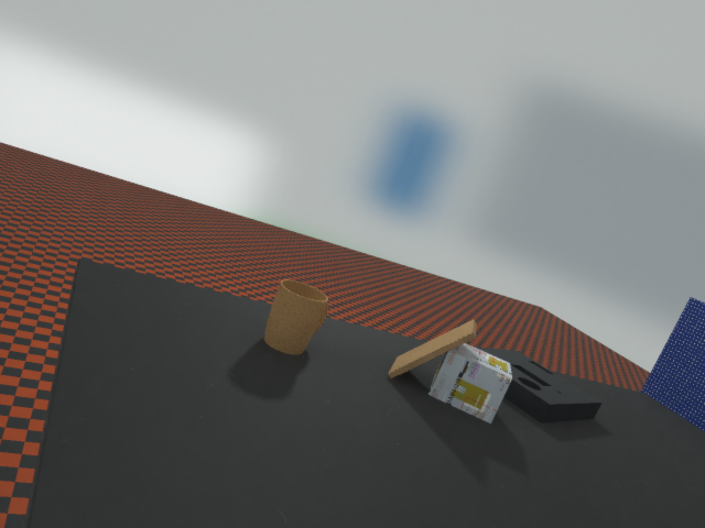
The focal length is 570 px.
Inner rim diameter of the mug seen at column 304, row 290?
Approx. 7.1 centimeters.
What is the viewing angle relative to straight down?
Approx. 79 degrees.
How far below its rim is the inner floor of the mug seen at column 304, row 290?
Approx. 8.8 centimeters.
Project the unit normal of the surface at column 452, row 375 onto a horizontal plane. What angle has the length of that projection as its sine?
Approx. 90 degrees.
